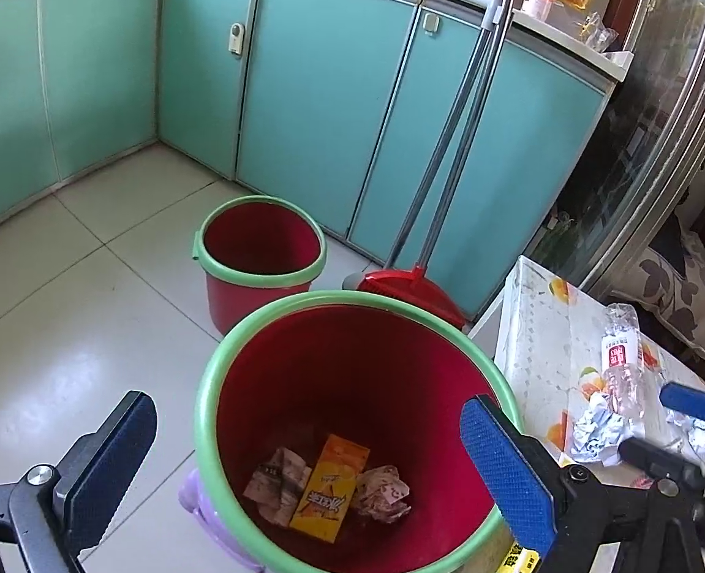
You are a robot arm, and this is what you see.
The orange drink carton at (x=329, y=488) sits 40 cm from the camera.
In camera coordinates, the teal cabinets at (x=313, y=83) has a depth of 84 cm.
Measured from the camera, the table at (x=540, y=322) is 43 cm away.
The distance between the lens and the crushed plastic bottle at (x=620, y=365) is 36 cm.
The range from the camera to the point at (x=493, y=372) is 30 cm.
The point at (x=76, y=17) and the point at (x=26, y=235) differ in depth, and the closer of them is the point at (x=76, y=17).
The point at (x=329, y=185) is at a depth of 100 cm.
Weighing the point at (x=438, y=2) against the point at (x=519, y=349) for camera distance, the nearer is the point at (x=519, y=349).
